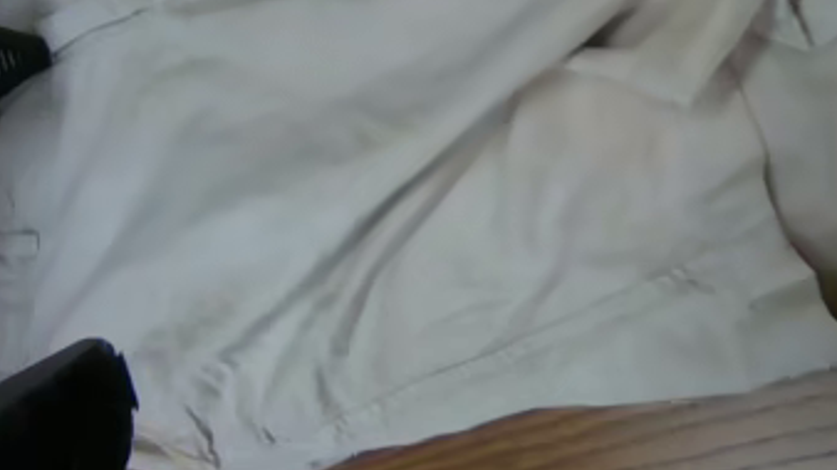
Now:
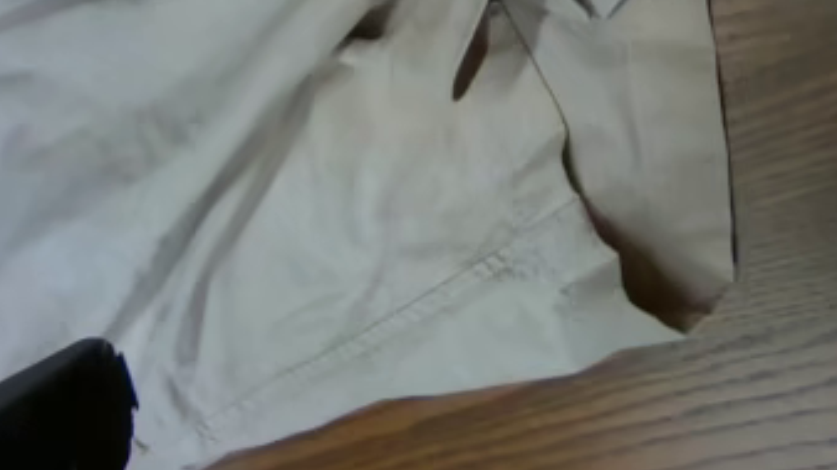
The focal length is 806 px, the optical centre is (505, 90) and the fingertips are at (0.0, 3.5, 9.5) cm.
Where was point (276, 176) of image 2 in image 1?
[461, 178]
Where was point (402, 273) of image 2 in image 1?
[579, 280]
